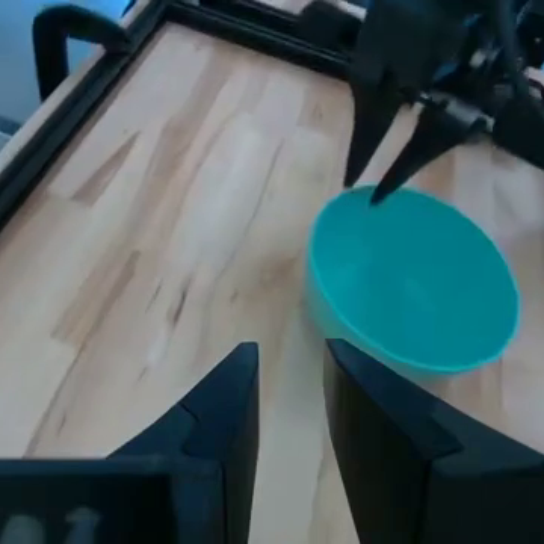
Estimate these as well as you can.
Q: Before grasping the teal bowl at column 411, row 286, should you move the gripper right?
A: yes
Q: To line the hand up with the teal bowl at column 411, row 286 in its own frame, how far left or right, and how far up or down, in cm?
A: 12.4 cm right; 8.6 cm down
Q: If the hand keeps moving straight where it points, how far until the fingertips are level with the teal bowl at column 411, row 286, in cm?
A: 27.2 cm
